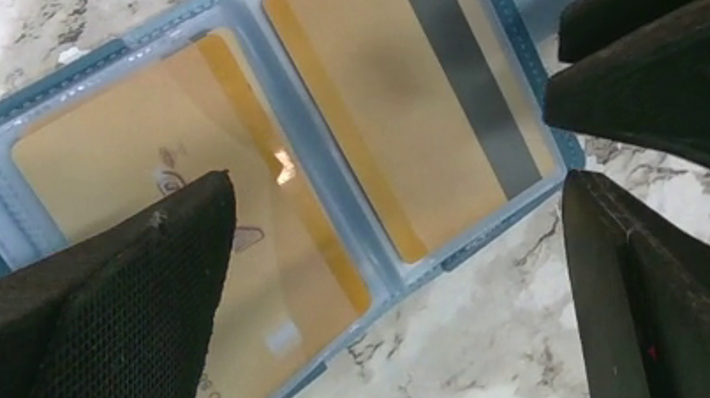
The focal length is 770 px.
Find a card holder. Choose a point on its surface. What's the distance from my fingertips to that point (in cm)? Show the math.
Where the fingertips would meet: at (398, 187), depth ~ 14.9 cm
Card holder: at (337, 81), depth ~ 20.3 cm
Ahead = object depth - fingertip depth = 20.3 - 14.9 = 5.4 cm
Right of the fingertips ~ -1.9 cm
Down from the fingertips ~ -2.1 cm
Straight-line distance = sqrt(ahead**2 + right**2 + down**2) = sqrt(5.4**2 + (-1.9)**2 + (-2.1)**2) = 6.1 cm
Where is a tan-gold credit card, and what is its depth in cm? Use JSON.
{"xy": [404, 64], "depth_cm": 21.2}
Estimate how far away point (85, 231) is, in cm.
17.0
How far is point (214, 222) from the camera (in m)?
0.133
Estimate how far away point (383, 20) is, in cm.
20.8
